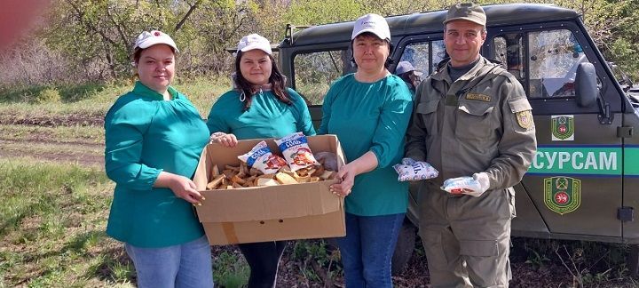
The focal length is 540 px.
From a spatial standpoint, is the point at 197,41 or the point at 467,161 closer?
the point at 467,161

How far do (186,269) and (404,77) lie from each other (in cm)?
226

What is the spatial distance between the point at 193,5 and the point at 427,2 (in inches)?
384

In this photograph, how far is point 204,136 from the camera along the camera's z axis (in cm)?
266

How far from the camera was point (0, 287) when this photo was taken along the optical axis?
3918 mm

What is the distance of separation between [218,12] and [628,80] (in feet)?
69.8

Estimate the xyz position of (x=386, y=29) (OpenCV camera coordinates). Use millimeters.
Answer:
(340, -578, 2732)

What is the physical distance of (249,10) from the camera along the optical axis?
24.0 meters

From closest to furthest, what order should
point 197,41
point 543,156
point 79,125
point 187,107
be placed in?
point 187,107 → point 543,156 → point 79,125 → point 197,41

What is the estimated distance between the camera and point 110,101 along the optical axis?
17.6 m

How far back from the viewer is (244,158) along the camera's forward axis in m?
2.72

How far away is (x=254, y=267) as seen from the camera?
2.96 meters

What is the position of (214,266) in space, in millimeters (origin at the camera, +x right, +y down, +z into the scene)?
(-843, 978, 4320)

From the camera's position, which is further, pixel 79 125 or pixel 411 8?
pixel 411 8

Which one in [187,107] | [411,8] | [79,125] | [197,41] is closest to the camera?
[187,107]

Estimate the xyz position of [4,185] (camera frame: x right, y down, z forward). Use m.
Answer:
(-3.80, 0.50, 6.52)

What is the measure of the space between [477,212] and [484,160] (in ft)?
0.88

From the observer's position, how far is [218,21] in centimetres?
2375

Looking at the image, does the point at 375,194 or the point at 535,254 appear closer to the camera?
the point at 375,194

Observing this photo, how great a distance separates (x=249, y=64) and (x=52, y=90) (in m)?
19.0

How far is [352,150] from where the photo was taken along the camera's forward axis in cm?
279

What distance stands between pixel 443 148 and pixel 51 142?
33.7 ft

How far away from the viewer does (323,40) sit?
452 centimetres
